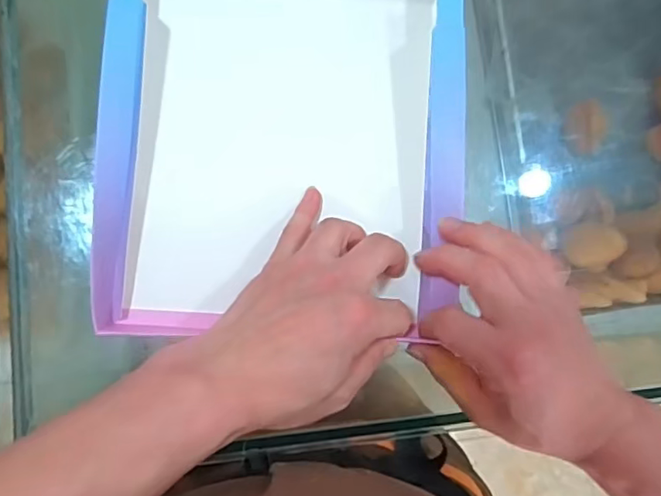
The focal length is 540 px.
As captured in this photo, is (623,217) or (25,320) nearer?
(25,320)

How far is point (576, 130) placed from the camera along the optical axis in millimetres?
753

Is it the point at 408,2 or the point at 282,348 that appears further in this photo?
the point at 408,2

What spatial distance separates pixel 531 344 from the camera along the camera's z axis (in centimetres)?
32.3

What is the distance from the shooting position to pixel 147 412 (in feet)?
0.859

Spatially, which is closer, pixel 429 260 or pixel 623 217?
pixel 429 260

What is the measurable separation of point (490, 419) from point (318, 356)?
5.10 inches

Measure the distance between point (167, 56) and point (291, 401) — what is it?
25.2 centimetres

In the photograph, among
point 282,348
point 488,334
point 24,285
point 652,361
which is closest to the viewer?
point 282,348

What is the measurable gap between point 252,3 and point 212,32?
39mm

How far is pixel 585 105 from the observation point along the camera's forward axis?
735mm

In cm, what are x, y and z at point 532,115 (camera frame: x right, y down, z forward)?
(28.9, -19.1, 77.4)

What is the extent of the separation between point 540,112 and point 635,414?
543 millimetres

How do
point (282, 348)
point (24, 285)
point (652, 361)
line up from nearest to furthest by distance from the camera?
point (282, 348)
point (24, 285)
point (652, 361)

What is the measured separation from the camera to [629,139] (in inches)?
31.09

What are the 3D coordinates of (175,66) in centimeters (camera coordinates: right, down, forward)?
(-11.2, -13.1, 37.7)

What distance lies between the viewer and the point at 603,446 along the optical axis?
0.332 m

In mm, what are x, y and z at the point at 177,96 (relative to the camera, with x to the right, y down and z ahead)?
(-110, -109, 378)

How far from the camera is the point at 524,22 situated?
2.557ft

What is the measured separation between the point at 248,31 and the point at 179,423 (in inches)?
11.06

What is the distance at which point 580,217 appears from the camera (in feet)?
2.292

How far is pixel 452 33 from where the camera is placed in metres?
0.372

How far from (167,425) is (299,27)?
11.58 inches
